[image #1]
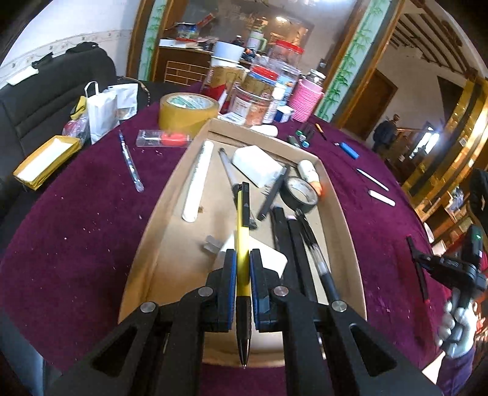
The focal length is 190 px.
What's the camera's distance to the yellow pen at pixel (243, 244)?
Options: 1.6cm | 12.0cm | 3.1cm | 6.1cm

12.0cm

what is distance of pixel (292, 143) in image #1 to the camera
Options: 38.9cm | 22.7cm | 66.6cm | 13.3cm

38.9cm

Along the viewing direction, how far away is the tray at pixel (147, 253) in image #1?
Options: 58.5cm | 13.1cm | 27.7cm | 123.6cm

13.1cm

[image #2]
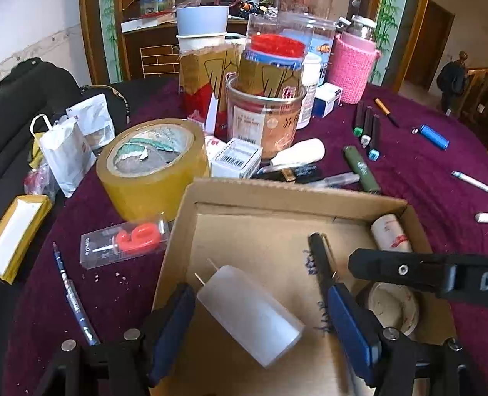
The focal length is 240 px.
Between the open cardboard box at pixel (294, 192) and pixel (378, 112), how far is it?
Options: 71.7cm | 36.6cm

36.6cm

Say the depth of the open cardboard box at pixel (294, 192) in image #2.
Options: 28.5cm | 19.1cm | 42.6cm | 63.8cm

19.1cm

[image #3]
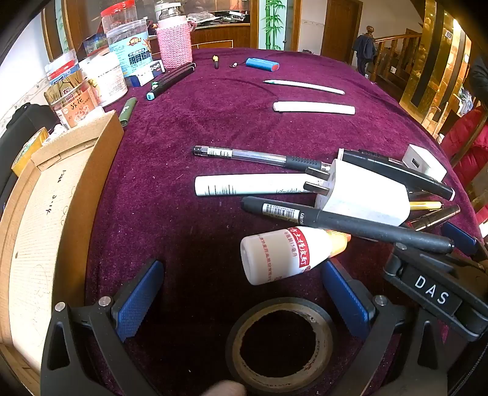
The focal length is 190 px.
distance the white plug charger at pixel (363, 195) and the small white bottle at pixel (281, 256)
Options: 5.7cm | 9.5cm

5.7cm

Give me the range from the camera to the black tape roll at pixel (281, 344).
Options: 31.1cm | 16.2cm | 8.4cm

8.4cm

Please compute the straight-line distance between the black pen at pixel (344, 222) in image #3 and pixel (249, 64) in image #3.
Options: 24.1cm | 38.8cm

38.8cm

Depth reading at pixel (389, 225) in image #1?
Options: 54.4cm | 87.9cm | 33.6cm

33.6cm

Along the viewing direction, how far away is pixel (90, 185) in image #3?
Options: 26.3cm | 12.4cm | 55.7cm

12.4cm

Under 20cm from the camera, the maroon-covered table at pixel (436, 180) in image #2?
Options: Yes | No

No

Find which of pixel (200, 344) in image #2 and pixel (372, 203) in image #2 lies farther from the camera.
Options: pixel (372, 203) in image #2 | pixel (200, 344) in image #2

pixel (372, 203) in image #2

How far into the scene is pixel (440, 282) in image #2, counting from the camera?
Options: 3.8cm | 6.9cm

6.9cm

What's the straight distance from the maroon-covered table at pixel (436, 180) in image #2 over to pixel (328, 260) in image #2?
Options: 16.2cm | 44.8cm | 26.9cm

26.9cm

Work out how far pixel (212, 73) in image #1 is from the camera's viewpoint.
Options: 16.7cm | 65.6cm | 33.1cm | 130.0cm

33.1cm

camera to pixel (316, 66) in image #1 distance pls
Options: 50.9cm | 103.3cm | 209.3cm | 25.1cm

103.3cm

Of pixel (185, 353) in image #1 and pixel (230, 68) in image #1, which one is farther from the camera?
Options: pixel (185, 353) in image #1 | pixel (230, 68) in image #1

pixel (230, 68) in image #1

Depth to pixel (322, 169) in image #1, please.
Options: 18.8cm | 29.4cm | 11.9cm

29.4cm

